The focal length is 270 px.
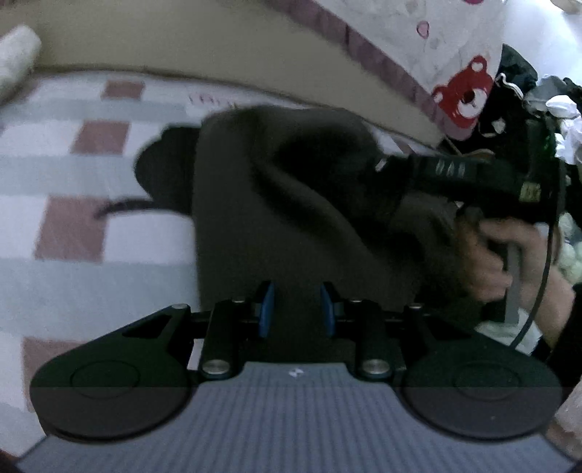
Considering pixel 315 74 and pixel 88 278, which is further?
pixel 315 74

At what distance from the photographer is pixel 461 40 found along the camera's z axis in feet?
1.435

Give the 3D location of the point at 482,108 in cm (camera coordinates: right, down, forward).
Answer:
(55.3, -36.1, 59.7)

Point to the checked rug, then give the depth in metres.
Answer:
(65,218), 0.161 metres

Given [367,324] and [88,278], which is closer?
[367,324]

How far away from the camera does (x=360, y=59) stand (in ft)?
1.510

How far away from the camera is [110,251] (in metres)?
0.168

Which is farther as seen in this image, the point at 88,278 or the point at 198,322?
the point at 88,278

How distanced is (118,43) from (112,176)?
1.009 ft

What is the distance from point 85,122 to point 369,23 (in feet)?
1.669

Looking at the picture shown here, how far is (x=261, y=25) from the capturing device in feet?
1.192

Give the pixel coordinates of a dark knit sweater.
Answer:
(276, 218)

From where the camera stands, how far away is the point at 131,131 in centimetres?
25.6

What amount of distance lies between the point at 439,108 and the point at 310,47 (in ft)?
1.357

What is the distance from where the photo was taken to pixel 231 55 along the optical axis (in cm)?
39.6

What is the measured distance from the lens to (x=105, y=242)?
170mm

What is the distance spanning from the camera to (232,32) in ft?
1.182

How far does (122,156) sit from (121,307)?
0.535ft

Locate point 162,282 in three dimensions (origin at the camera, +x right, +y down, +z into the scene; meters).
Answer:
(-0.097, 0.038, 0.174)
